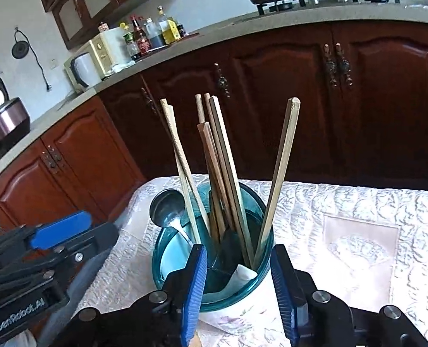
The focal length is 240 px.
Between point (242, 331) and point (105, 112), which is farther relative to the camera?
point (105, 112)

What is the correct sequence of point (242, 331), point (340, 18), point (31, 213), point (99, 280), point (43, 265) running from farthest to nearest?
point (31, 213) > point (340, 18) > point (99, 280) > point (242, 331) > point (43, 265)

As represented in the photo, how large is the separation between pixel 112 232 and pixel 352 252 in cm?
26.3

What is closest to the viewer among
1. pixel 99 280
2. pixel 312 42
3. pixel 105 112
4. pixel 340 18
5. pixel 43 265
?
pixel 43 265

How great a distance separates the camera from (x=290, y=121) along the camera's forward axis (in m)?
0.128

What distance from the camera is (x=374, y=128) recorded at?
69.4 centimetres

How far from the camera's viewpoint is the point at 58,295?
90 mm

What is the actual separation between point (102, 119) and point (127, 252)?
3.532 feet

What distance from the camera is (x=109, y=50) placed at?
1.215 meters

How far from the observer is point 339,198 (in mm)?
276

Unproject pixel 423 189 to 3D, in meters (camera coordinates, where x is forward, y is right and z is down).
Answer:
(0.708, 0.860, 0.048)

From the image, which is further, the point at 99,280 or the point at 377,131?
the point at 377,131

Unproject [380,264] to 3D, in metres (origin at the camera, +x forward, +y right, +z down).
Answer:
(0.219, 0.197, 0.106)

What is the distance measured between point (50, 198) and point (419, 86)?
5.212 ft

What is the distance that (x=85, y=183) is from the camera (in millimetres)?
1168

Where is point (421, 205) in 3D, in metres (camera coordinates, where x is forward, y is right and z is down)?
(0.208, 0.253, 0.033)

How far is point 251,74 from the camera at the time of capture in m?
0.796

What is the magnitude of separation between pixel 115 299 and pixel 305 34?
2.732 ft

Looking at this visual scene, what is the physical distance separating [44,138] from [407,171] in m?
1.610

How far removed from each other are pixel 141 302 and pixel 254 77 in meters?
0.839

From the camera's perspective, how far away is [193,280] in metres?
0.093

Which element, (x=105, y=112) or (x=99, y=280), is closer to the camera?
(x=99, y=280)

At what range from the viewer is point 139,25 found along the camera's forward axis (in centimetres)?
114.8
